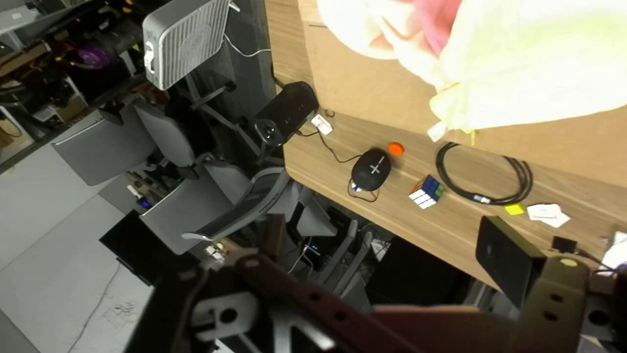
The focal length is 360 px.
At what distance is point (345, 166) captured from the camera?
3.820ft

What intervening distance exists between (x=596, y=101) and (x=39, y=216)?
4074 millimetres

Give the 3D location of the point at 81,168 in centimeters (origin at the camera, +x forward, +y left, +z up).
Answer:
(240.9, 156.4, 6.5)

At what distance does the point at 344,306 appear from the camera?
8.9cm

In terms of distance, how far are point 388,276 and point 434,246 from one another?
1.236 meters

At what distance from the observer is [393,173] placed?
105.3 centimetres

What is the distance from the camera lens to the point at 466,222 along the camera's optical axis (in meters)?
1.021

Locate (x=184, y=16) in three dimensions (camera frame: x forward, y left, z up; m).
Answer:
(1.749, 0.635, 0.787)

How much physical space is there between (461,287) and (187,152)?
78.49 inches

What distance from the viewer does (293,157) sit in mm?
1306

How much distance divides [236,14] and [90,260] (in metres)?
2.627

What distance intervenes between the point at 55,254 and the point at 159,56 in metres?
2.547

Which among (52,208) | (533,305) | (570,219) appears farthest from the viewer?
(52,208)

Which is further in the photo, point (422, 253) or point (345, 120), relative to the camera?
point (422, 253)

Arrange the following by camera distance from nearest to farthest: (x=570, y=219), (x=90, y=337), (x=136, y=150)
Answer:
(x=570, y=219) < (x=136, y=150) < (x=90, y=337)

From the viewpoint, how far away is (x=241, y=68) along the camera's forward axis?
2.408 metres

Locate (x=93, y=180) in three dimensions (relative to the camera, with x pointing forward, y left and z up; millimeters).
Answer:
(2517, 1552, -14)

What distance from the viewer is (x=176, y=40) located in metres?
1.833

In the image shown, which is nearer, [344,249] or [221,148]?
[344,249]

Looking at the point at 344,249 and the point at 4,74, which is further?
the point at 344,249

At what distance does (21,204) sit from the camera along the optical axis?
307.6cm

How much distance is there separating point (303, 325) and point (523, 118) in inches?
14.70

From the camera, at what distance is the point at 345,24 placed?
377mm
